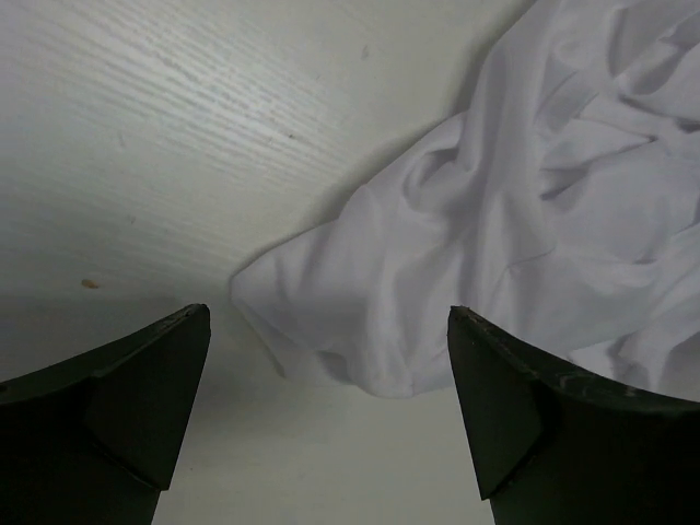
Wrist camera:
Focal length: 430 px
Query: I'd like the distance from the camera to the point at <24, 231>. (in meters) Tell me briefly.
Result: 0.151 m or so.
Query: I'd like the distance from the camera to the point at <307, 238>. (in meters) Tell me briefly.
Result: 0.201 m or so.
Query: I'd like the distance from the camera to the point at <151, 306>. (in meters) Tell me briefly.
Result: 0.176 m or so.
Query: I'd like the distance from the camera to the point at <45, 100>. (in meters) Tell me briefly.
Result: 0.145 m or so.
Query: I'd like the distance from the camera to the point at <506, 161>. (in meters) Tell me briefly.
Result: 0.245 m or so.
Query: I'd like the distance from the camera to the point at <480, 232>. (in meters) Tell me briefly.
Result: 0.248 m or so.
